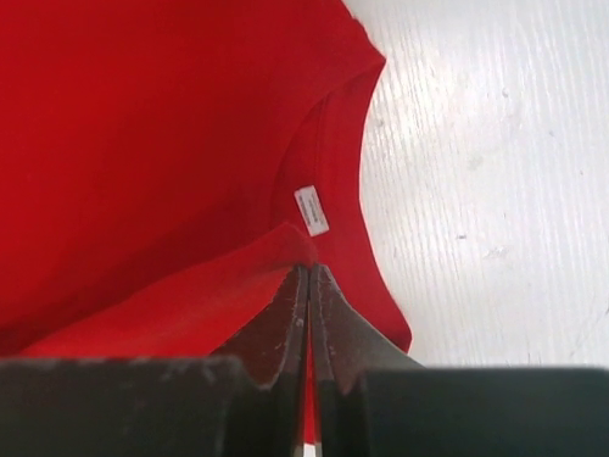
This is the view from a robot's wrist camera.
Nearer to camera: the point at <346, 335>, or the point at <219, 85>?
point at <346, 335>
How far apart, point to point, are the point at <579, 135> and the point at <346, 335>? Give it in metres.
0.232
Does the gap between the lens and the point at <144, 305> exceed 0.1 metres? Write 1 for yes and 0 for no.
1
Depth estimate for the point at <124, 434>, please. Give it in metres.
0.031
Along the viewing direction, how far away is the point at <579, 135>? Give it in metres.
0.256
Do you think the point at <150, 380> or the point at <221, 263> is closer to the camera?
point at <150, 380>
